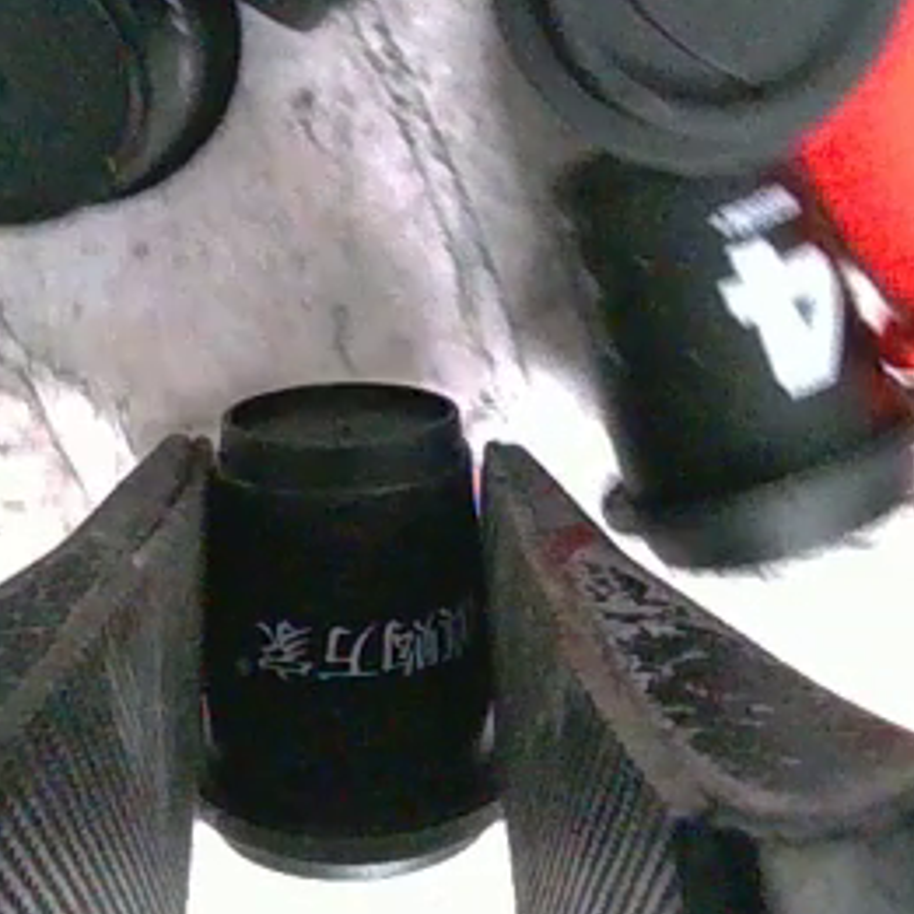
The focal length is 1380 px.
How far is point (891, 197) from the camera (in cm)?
13.1
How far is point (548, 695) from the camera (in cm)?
10.6
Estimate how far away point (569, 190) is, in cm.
13.8
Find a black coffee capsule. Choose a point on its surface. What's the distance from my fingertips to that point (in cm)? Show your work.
Where the fingertips would meet: at (309, 468), depth ≈ 15.0 cm
Black coffee capsule: at (768, 435), depth ≈ 13.2 cm
Forward = object depth - fingertip depth = 13.2 - 15.0 = -1.8 cm
Right of the fingertips ≈ 4.5 cm
Down from the fingertips ≈ -0.5 cm
Straight-line distance = √(forward² + right² + down²) = √((-1.8)² + 4.5² + (-0.5)²) = 4.9 cm
